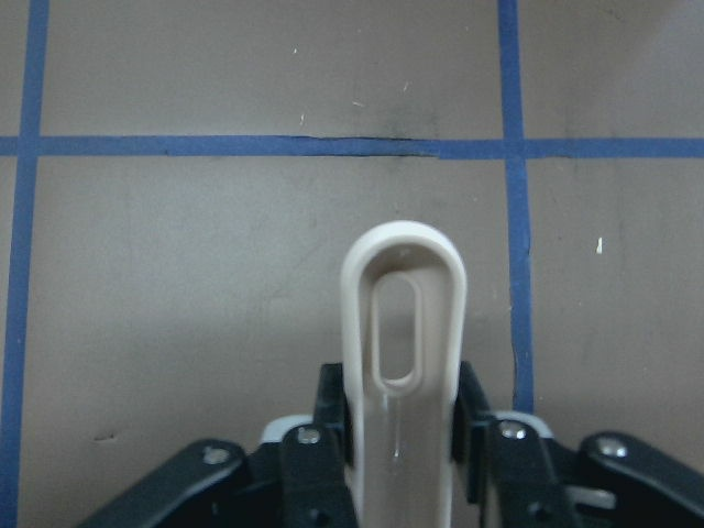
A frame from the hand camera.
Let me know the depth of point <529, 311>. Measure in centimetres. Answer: around 24.3 centimetres
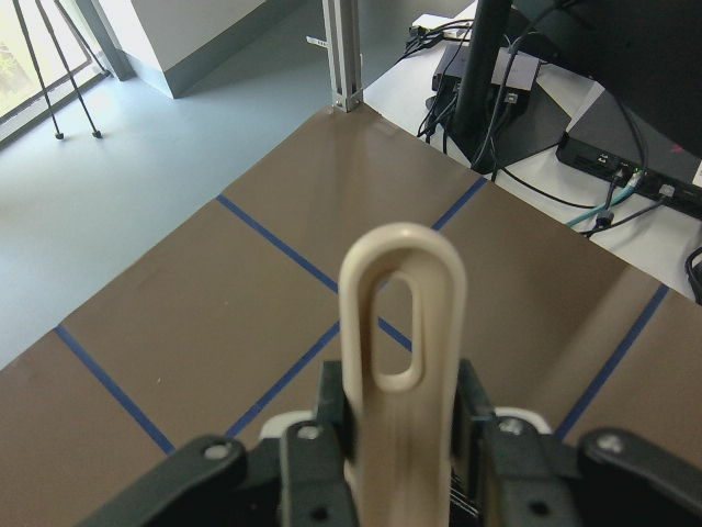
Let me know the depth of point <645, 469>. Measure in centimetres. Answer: around 9.5 centimetres
